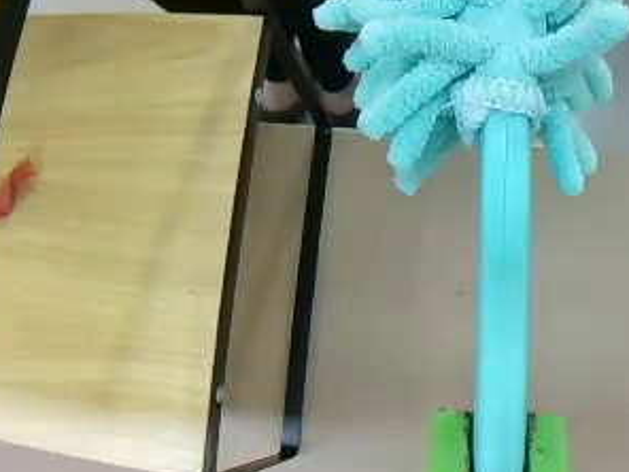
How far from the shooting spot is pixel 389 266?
19.17 inches

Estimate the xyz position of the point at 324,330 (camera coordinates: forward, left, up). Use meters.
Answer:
(0.488, -0.005, -0.059)

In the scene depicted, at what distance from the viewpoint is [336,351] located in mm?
485

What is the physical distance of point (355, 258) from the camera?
1.615 feet

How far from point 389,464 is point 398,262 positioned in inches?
5.00

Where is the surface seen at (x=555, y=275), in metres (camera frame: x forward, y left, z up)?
(0.464, -0.148, -0.025)

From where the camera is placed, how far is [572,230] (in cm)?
46.7

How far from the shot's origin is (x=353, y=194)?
50.2 cm

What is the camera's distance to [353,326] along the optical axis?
485 mm

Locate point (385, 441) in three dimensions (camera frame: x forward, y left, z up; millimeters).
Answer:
(469, -42, -127)

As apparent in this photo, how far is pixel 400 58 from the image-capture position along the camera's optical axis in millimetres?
163

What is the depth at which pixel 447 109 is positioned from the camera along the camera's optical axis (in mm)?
164

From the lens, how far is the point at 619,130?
4.230 feet
